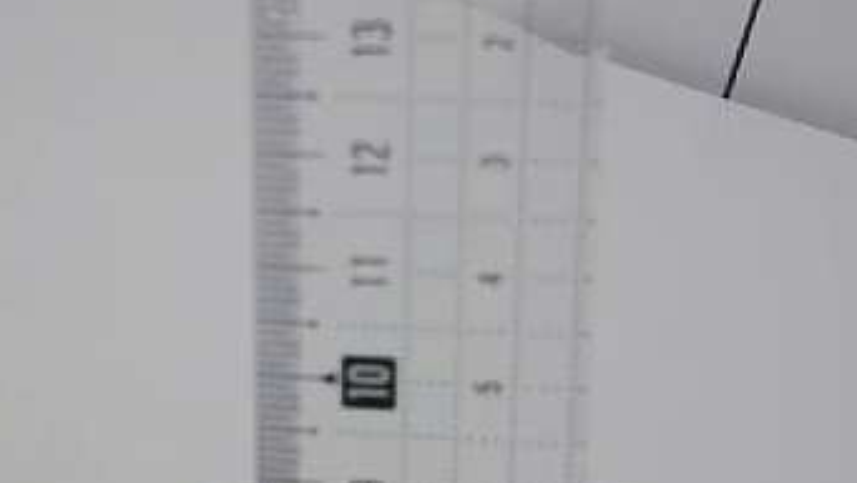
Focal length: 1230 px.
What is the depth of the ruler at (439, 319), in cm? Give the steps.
Real span ≈ 2.9 cm
Edge pixels: (257, 319), (584, 319)
Apparent span = 584 - 257 = 327 px
Distance from the camera = focal length × real span / apparent span = 1230 × 2.9 / 327 = 10.9 cm
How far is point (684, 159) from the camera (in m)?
0.70
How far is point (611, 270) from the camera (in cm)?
57.8
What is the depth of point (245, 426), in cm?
43.3
